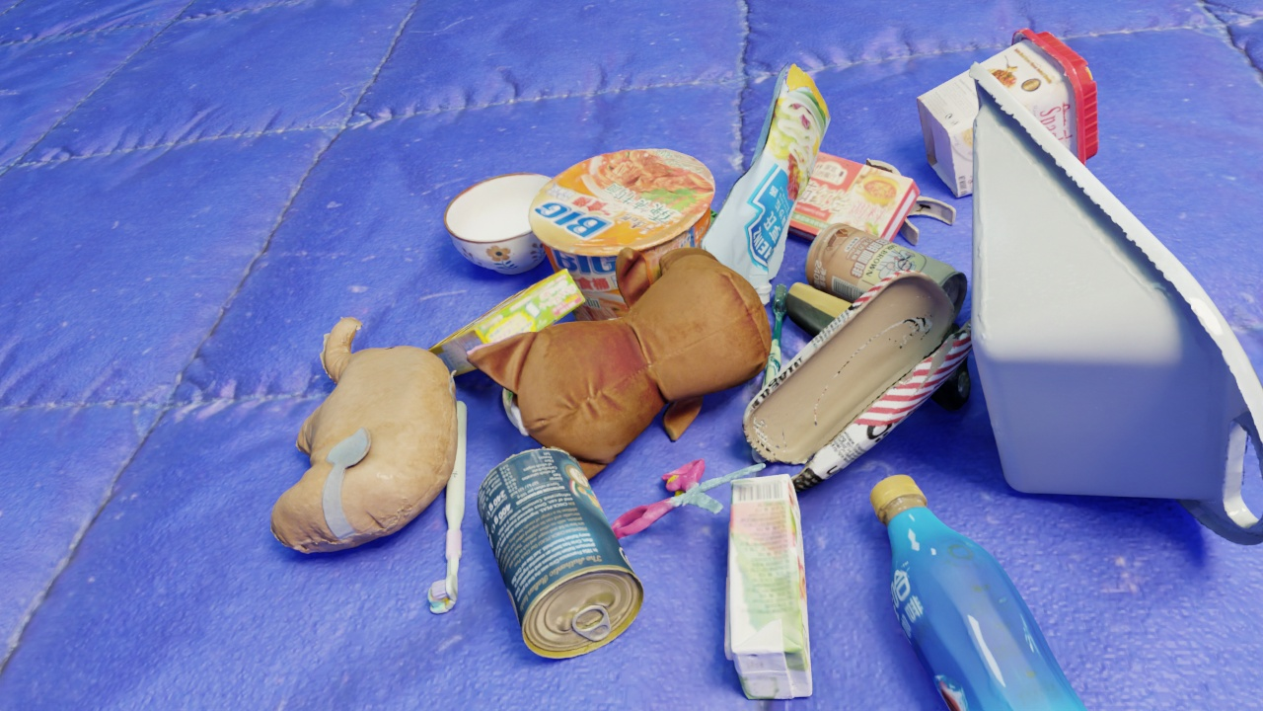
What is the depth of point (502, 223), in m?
0.822
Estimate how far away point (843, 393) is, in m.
0.554
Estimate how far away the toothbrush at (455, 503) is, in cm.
65.1
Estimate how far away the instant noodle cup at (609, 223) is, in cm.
75.1
